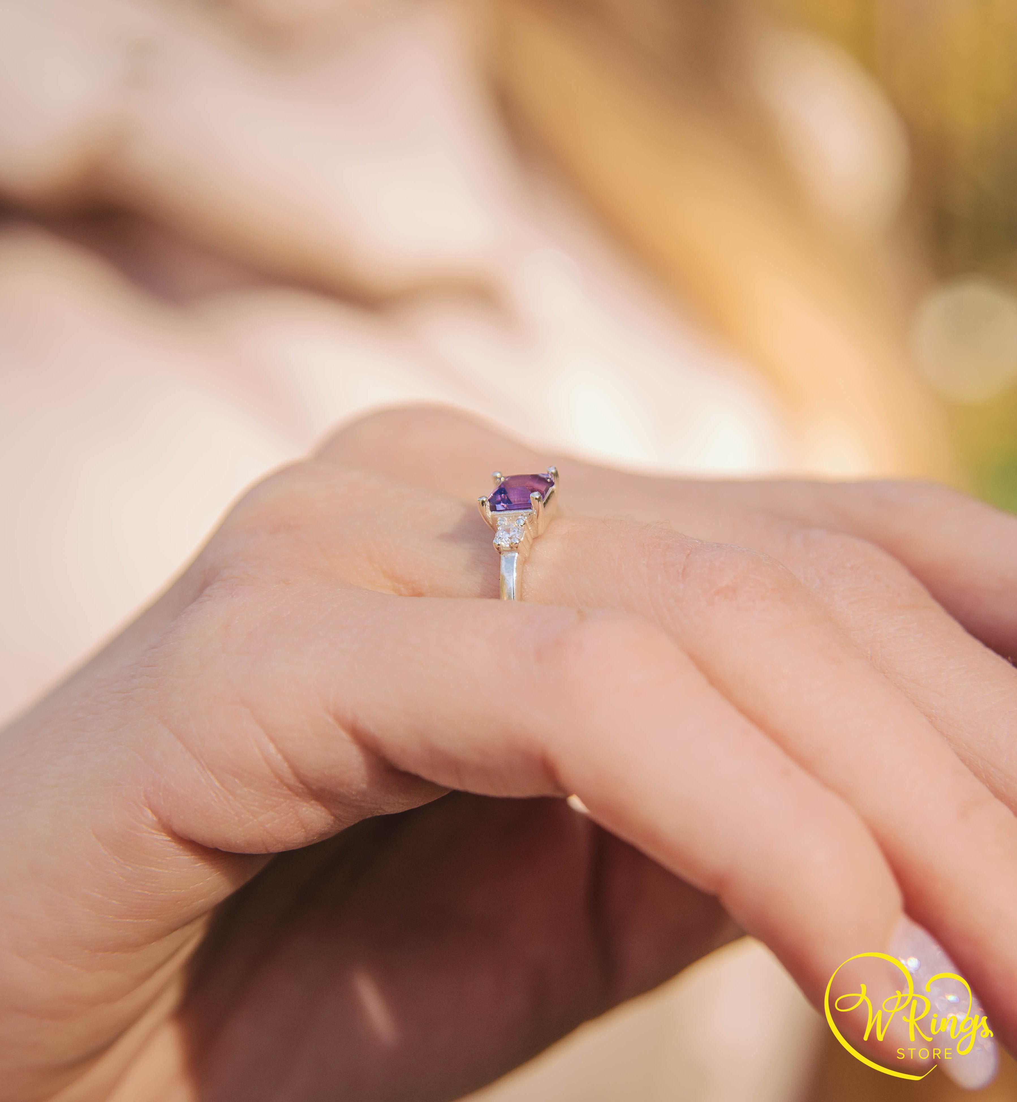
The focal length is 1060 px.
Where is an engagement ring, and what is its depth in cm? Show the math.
Location: (518, 520)
Edge pixels: (501, 598), (528, 475)
Size in pixels = sqrt((528 - 501)**2 + (598 - 475)**2) = 126 px
True size ~ 1.1 cm
Distance from the camera = focal length * true size / size in pixels = 1060 * 1.1 / 126 = 9.3 cm
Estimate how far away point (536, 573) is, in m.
0.09
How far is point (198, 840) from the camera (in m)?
0.08
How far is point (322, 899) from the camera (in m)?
0.11
